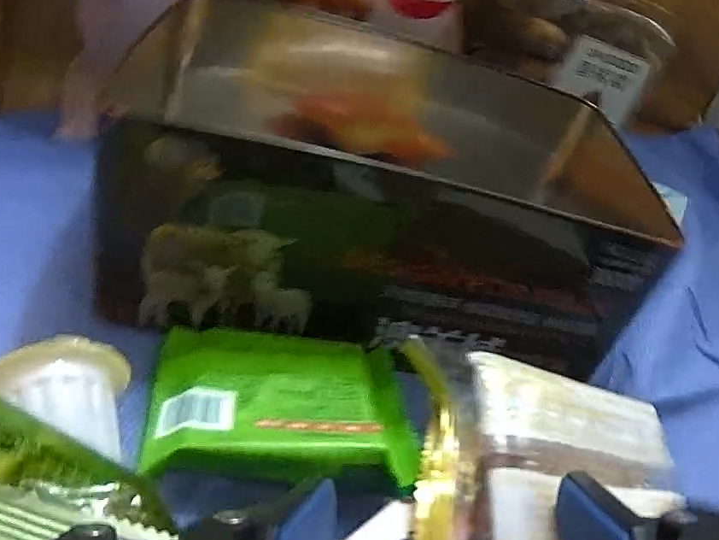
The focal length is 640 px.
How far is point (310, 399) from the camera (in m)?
0.182
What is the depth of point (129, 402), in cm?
18.2
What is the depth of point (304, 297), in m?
0.208
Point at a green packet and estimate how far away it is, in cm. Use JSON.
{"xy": [241, 402], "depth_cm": 17.4}
